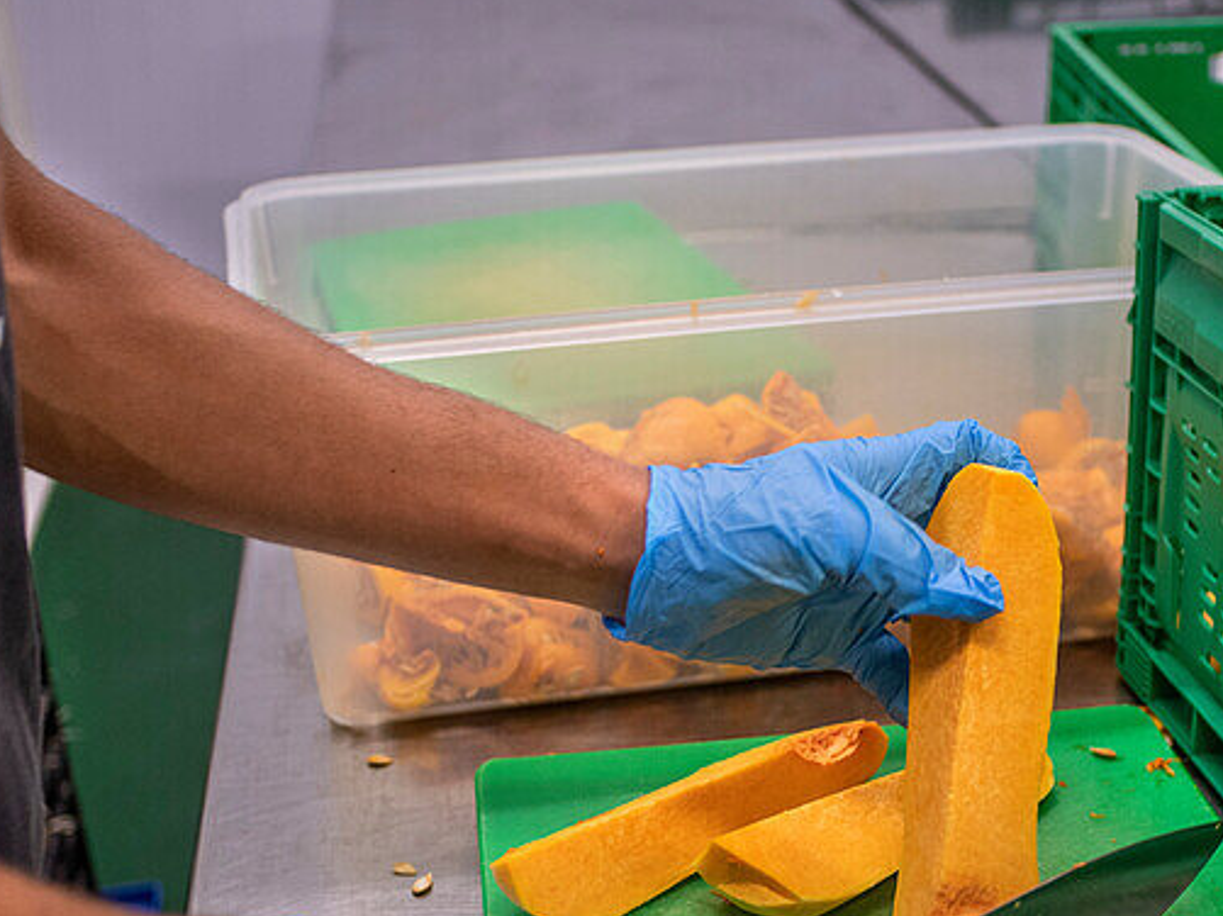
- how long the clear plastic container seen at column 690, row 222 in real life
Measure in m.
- About 0.570 m
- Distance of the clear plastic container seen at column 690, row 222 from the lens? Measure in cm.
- About 138.1 cm
